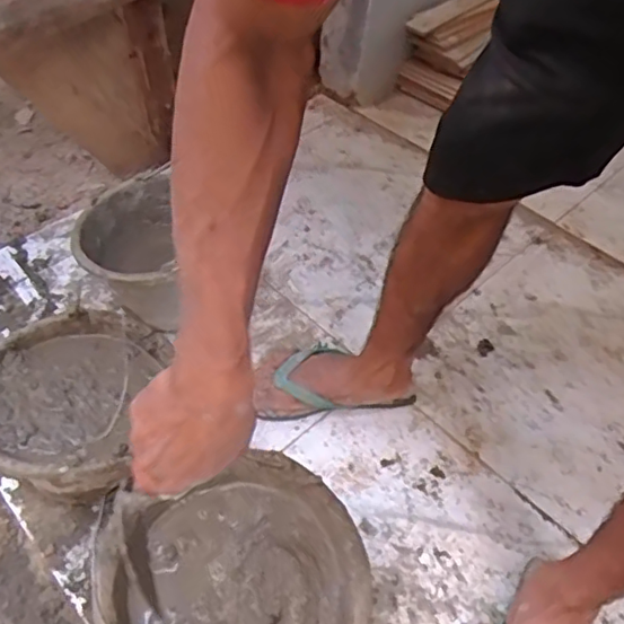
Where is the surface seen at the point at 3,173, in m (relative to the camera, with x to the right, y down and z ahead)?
(-0.635, -0.285, 1.260)

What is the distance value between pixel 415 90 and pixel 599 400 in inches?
31.17

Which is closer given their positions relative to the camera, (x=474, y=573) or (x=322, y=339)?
(x=474, y=573)

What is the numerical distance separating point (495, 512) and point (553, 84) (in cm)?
55.0

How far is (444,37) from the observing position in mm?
1328

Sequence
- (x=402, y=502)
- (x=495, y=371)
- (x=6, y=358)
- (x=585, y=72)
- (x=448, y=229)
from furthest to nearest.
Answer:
(x=495, y=371), (x=402, y=502), (x=6, y=358), (x=448, y=229), (x=585, y=72)

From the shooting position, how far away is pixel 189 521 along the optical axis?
0.674 m

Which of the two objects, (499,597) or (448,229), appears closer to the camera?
(448,229)

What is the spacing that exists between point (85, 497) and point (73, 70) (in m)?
0.707

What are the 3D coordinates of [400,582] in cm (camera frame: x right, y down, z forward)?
(9.8, 30.8, 78.1)

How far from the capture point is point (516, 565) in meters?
0.808

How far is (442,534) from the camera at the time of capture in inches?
32.60

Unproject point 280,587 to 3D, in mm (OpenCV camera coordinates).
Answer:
(-32, 259, 633)

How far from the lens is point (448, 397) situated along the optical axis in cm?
95.5

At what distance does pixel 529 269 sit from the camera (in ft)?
3.765

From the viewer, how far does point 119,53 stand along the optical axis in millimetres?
1102

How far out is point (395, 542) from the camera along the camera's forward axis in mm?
813

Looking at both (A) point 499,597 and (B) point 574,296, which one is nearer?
(A) point 499,597

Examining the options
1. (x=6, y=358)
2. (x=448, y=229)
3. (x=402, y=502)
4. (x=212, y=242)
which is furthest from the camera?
(x=402, y=502)

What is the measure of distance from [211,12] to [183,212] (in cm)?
11.7

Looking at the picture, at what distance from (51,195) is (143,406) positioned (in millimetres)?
938

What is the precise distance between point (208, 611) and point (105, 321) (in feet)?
1.168

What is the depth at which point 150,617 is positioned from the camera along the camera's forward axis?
0.616m
